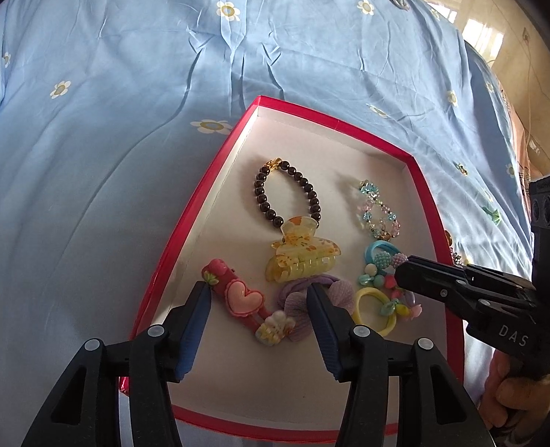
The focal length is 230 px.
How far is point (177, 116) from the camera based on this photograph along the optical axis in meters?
0.223

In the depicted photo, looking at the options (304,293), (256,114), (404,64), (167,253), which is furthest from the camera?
(404,64)

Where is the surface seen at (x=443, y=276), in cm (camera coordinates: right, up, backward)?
(10.7, -3.2, -11.2)

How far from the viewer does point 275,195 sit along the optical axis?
180 mm

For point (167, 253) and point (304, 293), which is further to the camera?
point (304, 293)

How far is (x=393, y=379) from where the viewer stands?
11.5 cm

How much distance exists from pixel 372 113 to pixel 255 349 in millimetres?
393

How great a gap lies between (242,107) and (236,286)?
0.812 feet

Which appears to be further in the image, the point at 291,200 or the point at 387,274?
the point at 291,200

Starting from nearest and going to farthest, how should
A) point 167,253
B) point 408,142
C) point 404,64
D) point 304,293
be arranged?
point 167,253 < point 304,293 < point 408,142 < point 404,64

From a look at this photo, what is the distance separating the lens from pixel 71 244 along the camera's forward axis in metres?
0.103

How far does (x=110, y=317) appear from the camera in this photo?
9.3cm

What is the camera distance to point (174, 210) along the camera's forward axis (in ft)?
0.468

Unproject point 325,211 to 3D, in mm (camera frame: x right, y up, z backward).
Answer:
(42, 10, -185)

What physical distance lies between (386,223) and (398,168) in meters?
0.119

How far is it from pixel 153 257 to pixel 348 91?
420 millimetres

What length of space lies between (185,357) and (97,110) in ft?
1.046

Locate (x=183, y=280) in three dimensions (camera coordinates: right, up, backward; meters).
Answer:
(-0.052, -0.033, -0.121)

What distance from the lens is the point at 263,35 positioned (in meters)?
0.305

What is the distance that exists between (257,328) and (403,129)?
1.296ft

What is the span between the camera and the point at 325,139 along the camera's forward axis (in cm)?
25.3

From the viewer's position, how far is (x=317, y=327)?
0.095 m

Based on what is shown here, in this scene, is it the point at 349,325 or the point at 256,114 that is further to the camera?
the point at 256,114
